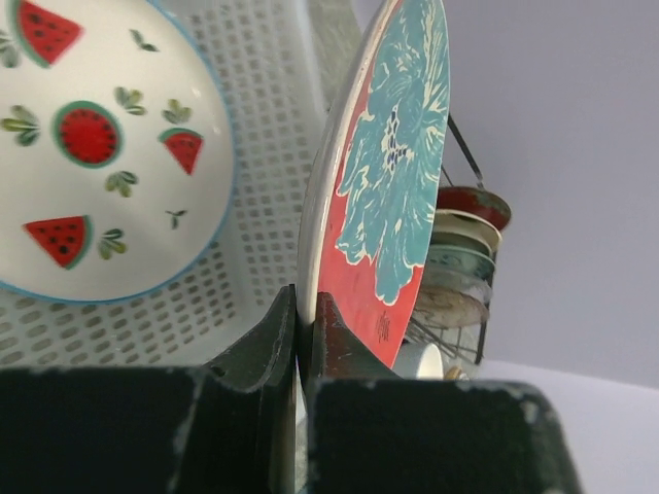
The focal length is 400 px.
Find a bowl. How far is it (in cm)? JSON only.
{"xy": [481, 203], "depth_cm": 55.6}
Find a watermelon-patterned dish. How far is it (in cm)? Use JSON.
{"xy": [117, 146], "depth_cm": 26.7}
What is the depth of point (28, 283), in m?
0.23
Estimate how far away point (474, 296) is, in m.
0.56
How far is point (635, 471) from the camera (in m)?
0.79
